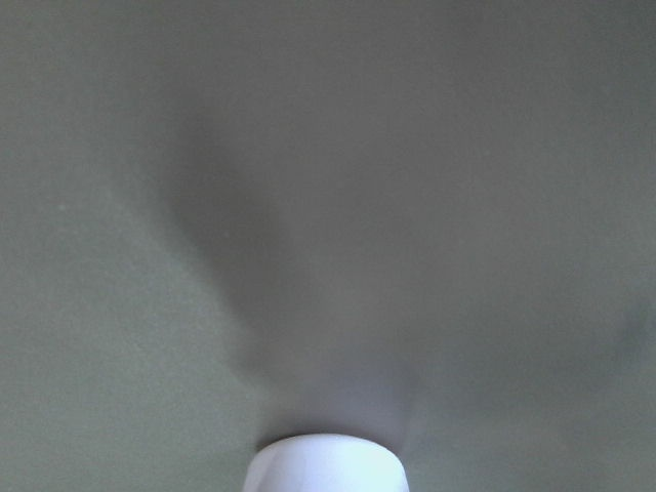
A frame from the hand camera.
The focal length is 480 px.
From the camera's point of view, is point <135, 251> or point <285, 459> farther away? point <285, 459>
Tell me how far into the scene point <579, 38> sits, measured from the camera. Report lengths in centimetres. No need to be exact. Write numbers in words. six centimetres
please estimate depth for point <634, 362>
Report lengths in centimetres. No need to be exact. Write numbers in words. twelve centimetres
farther from camera: point <146, 428> than point <520, 125>? (yes/no) yes
How far into the scene is point <288, 170>, counting from the camera (centimetres)? No need to be exact. Write numbers in words. eight centimetres
Give the 3D distance separating point <579, 38> and point <288, 170>. Report lengths in centimetres. No need to be exact. Write numbers in words. five centimetres
